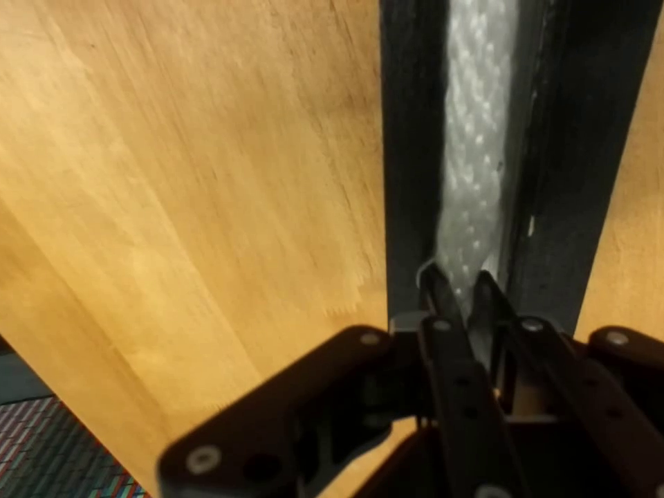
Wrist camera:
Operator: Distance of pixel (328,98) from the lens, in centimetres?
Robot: 20.1 cm.
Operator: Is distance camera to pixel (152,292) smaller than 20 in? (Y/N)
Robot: Y.
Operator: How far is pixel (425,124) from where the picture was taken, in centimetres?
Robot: 14.1 cm.
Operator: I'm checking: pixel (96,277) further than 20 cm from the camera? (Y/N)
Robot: Y.
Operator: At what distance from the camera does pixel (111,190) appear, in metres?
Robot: 0.244 m.
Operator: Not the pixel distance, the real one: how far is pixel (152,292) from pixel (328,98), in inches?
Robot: 5.8 in.
